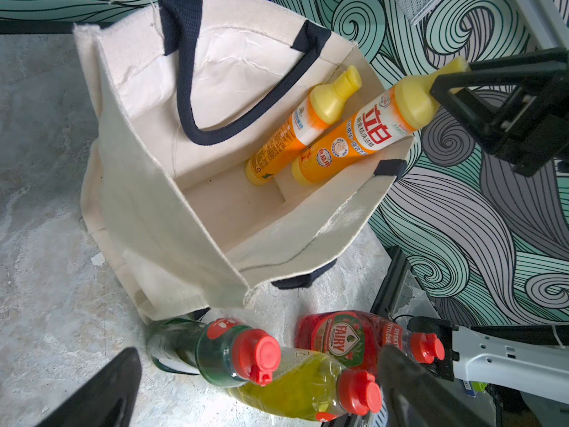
Before grasping the orange yellow-capped plastic bottle seen at 317,113, what lateral and vertical alignment move is needed (centimetres)?
right by 8.0 / up by 6.0
What distance lies between the canvas bag seen at 214,80 and the tips of the gripper (centimetres)?
24.6
How far must you still advance to be level with the orange yellow-capped plastic bottle seen at 317,113 (centimetres)?
29.4
